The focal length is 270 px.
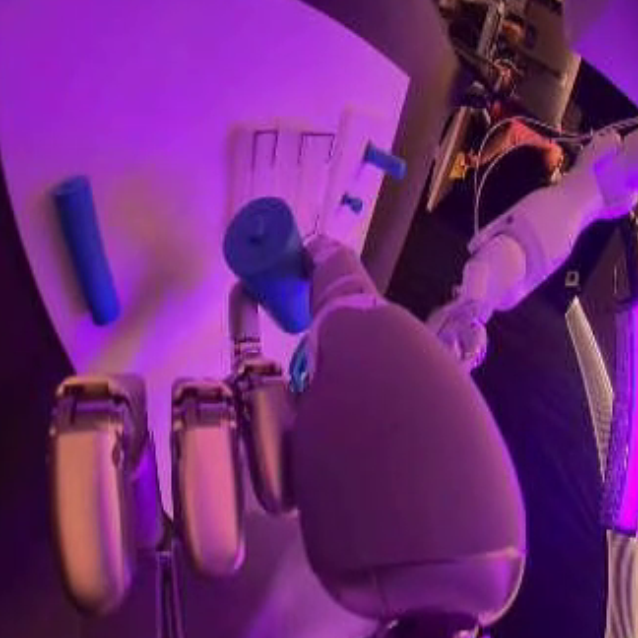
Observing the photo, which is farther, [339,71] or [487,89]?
[487,89]

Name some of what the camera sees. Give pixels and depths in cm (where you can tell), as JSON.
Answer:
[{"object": "board", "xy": [97, 77]}, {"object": "blue rod", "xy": [85, 251], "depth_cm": 7.4}]

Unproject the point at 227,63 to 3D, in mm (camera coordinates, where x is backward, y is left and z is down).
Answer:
(-106, 43, -102)

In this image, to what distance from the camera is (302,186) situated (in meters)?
0.179

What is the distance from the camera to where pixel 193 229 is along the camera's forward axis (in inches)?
5.29

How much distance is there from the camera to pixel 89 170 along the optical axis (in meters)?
0.075

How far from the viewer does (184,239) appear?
0.131m

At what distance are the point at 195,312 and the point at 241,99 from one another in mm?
106

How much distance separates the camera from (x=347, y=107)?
0.676ft

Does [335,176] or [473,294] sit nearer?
[335,176]

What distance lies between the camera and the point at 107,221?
9.0 centimetres

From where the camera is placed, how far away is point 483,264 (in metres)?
0.344

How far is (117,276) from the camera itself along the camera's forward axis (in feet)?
0.339

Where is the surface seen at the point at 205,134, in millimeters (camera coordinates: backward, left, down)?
(-115, 55, -75)

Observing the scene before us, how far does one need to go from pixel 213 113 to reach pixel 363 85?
16.1cm

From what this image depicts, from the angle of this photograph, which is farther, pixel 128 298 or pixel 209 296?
pixel 209 296

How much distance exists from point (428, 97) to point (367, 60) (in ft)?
0.893

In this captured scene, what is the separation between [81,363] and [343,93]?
23.5 centimetres
